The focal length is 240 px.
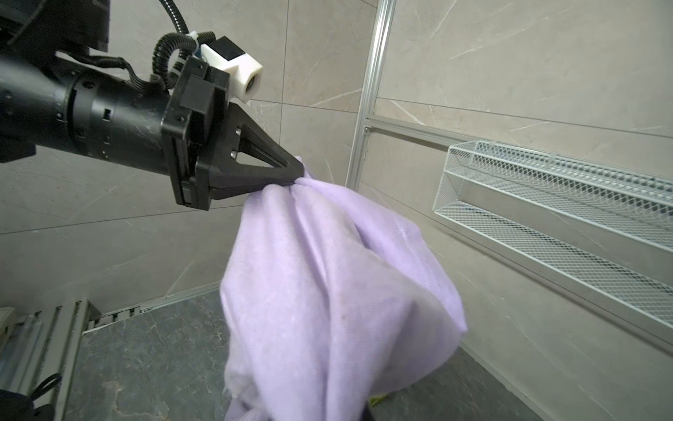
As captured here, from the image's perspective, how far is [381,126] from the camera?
0.69 m

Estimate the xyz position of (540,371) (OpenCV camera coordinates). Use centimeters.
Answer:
(43.6, 30.2, 47.1)

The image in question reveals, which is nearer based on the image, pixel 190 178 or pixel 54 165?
pixel 190 178

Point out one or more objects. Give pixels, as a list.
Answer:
- cloth (328,273)

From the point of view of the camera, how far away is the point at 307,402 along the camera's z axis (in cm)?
6.6

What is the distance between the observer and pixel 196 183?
17.7 centimetres

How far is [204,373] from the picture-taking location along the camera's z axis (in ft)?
1.42

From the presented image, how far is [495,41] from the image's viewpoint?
18.34 inches

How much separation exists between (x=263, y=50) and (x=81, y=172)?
16.83 inches

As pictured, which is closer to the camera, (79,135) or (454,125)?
(79,135)

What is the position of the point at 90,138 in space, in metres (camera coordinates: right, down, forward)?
(-0.151, -0.043, 0.153)

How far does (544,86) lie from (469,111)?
0.12m

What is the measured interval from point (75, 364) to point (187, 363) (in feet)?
0.61

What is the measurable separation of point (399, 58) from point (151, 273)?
834 mm

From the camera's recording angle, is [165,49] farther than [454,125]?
No

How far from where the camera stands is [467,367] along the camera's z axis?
513mm

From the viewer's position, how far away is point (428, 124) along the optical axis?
1.972 feet

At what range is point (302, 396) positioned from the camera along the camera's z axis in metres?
0.07
